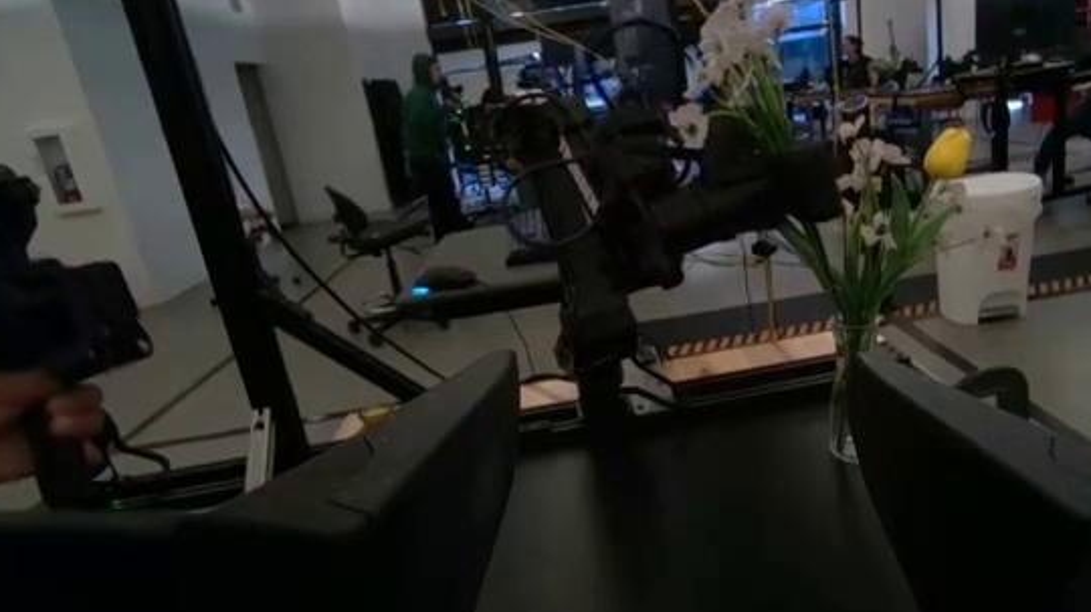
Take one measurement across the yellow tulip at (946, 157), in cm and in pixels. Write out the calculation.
True size: about 4.7 cm
Edge pixels: (940, 178), (956, 128)
Apparent size = sqrt((956 - 940)^2 + (178 - 128)^2) = 52 px
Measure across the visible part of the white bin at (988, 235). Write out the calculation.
True size: about 66.5 cm
Edge pixels: (974, 323), (998, 174)
Apparent size = sqrt((998 - 974)^2 + (323 - 174)^2) = 151 px
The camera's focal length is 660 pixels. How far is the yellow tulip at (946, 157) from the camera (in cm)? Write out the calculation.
Distance from the camera = focal length * true size / apparent size = 660 * 4.7 / 52 = 59.7 cm
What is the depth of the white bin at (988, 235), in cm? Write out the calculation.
Distance from the camera = focal length * true size / apparent size = 660 * 66.5 / 151 = 290.7 cm
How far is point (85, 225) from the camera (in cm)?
478.5
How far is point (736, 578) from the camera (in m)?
0.524
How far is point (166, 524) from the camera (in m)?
0.036
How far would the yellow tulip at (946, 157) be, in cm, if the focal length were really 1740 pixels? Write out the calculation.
Distance from the camera = focal length * true size / apparent size = 1740 * 4.7 / 52 = 157.3 cm
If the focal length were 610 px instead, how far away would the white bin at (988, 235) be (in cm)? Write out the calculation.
Distance from the camera = focal length * true size / apparent size = 610 * 66.5 / 151 = 268.6 cm
